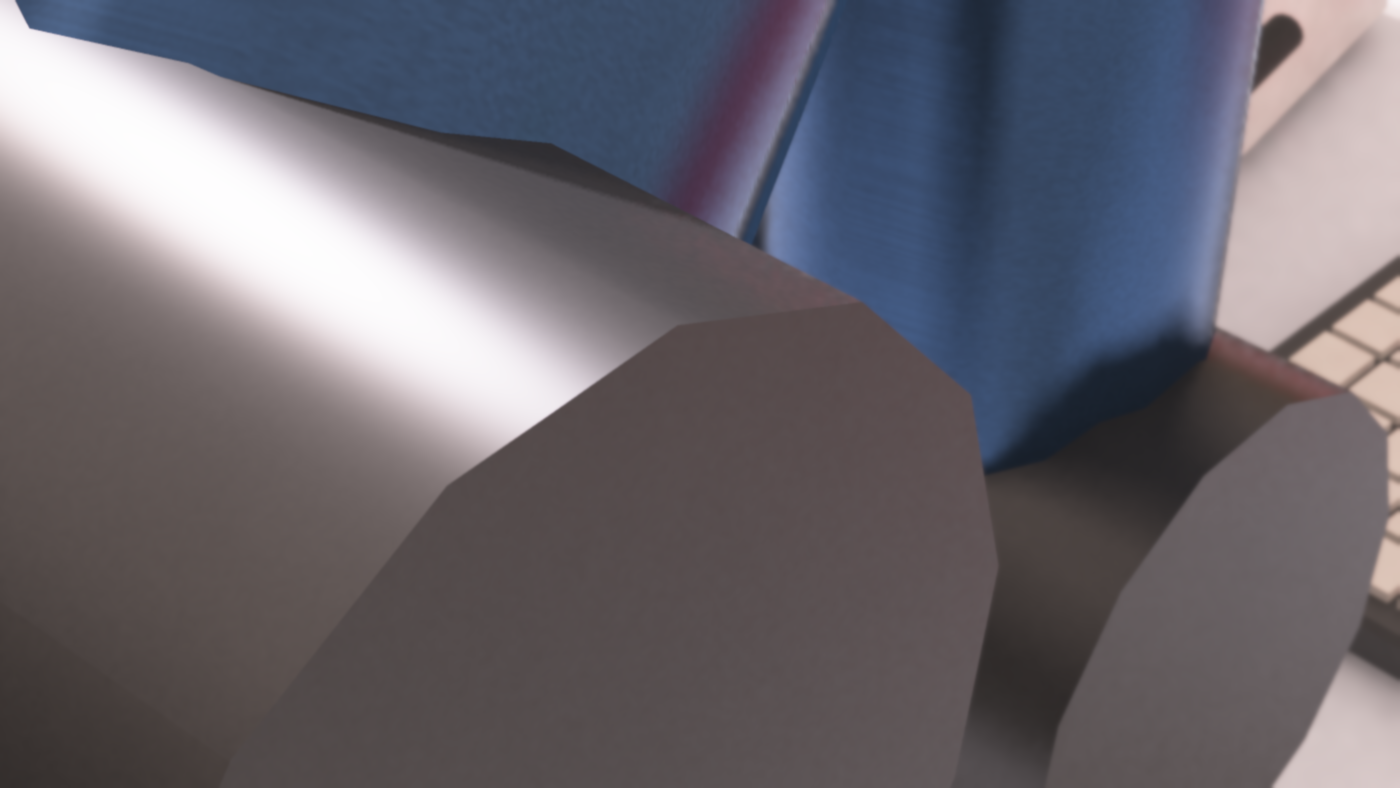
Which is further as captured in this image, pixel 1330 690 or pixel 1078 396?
pixel 1330 690

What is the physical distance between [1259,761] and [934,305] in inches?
5.14

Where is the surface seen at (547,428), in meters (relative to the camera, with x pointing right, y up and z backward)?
(-0.011, -0.002, -0.234)

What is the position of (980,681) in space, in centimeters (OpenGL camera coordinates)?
(4.6, -4.7, -53.5)

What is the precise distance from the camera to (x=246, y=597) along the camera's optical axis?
0.750ft

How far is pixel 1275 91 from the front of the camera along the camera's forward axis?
37.77 inches

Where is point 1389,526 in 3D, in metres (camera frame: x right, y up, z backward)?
(0.172, -0.033, -0.816)

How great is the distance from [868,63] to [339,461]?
0.931 feet

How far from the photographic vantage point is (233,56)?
27.0 centimetres

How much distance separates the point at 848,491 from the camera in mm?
272

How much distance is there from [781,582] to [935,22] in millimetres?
239

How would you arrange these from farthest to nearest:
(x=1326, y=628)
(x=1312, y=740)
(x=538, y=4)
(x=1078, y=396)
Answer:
(x=1312, y=740) > (x=1326, y=628) > (x=1078, y=396) > (x=538, y=4)

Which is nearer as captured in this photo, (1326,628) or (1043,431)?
(1043,431)

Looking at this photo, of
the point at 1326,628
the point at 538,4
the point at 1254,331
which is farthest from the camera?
the point at 1254,331

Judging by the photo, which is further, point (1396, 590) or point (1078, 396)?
point (1396, 590)

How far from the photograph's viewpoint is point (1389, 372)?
86.3cm

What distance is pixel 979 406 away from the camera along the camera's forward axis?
0.53 metres

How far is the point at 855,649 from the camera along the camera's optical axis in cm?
28.4

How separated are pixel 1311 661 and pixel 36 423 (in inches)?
15.57

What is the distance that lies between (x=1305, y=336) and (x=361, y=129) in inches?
25.32

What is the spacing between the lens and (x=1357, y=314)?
0.88 meters

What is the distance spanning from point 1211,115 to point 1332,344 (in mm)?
368

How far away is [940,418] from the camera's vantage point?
0.914ft
